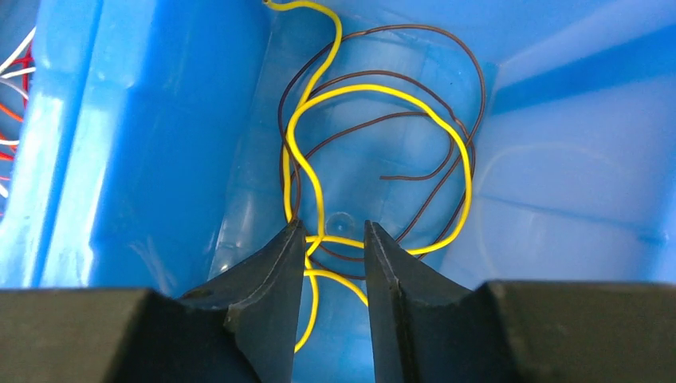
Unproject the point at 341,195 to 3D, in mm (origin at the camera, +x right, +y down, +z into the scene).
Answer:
(4, 3, 188)

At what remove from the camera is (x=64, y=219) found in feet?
0.240

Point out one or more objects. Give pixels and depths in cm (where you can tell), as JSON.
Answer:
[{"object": "blue bin", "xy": [159, 119], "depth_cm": 8.8}, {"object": "yellow cable", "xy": [375, 88]}, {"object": "thin dark wire", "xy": [414, 26]}]

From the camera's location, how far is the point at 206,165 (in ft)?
0.443

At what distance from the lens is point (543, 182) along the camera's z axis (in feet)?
0.439

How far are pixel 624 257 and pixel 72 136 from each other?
0.470 ft

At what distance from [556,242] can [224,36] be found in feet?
0.447

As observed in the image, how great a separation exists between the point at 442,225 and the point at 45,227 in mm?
172

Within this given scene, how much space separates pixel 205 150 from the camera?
0.129m

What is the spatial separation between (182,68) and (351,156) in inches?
4.26

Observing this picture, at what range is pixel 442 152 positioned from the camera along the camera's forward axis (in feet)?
0.623

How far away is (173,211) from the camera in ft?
0.370

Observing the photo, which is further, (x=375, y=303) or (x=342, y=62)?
(x=342, y=62)

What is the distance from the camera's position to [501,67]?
182mm

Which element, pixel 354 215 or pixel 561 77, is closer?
pixel 561 77

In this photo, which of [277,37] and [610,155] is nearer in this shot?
[610,155]

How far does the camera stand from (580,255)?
109mm

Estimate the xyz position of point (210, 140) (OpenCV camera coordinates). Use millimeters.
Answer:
(-48, -19, 133)
